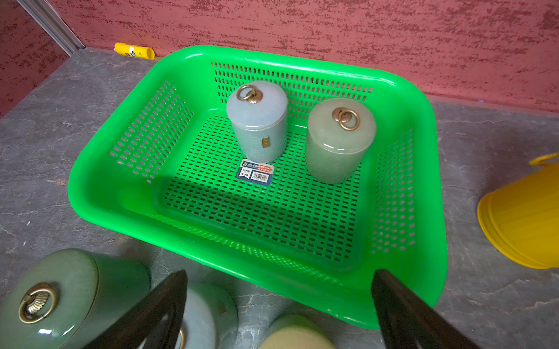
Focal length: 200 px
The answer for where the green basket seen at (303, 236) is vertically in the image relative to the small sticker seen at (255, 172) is down.
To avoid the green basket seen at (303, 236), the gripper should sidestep left.
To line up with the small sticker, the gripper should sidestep left.
